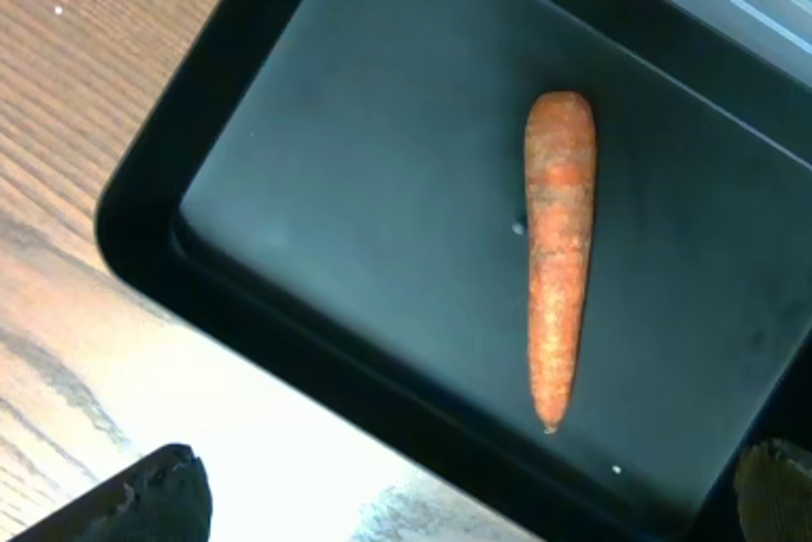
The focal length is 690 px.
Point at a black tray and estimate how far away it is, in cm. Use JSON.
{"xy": [315, 209], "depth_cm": 28.0}
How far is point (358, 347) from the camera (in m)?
0.281
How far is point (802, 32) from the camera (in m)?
0.204
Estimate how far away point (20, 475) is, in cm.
28.5
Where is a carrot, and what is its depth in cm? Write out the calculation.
Position in the image: (560, 128)
Opposite edges: (560, 92), (560, 421)
Span in the image = 421 - 92 = 329 px
Actual span: about 12.7 cm
Depth = focal length * actual span / span in the image = 690 * 12.7 / 329 = 26.6 cm
